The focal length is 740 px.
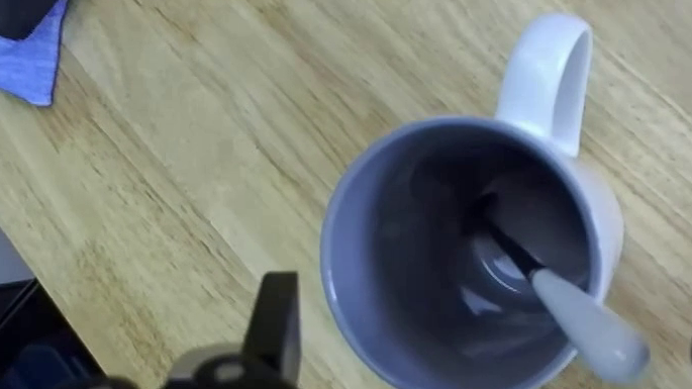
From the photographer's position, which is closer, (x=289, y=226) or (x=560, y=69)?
(x=560, y=69)

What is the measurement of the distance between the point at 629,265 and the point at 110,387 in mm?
251

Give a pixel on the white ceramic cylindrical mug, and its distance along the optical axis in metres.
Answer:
[400,279], 0.269 metres

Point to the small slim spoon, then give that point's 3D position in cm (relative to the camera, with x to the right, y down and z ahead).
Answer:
[589, 325], at (5.7, 3.1, 17.1)

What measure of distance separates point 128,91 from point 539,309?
26.0 centimetres

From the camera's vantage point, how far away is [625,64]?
307 mm

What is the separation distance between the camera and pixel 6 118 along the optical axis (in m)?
0.473

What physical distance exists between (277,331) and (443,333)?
5.93 inches

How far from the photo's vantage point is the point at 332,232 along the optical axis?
0.226 meters

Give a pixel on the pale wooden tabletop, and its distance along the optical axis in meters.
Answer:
(198, 138), 0.406 meters

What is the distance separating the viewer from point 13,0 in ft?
1.430

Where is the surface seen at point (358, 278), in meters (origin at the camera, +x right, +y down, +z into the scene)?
(0.004, 0.027, 0.239)

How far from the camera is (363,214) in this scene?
0.782ft

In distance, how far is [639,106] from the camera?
30.5 centimetres

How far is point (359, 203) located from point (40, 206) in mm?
299

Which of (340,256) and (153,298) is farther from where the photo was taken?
(153,298)

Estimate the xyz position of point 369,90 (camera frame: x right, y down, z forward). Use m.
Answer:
(0.011, -0.050, 0.360)

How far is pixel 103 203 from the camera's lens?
439 mm

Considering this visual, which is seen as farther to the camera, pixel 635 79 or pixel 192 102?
pixel 192 102

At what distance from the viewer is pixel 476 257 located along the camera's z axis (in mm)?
329
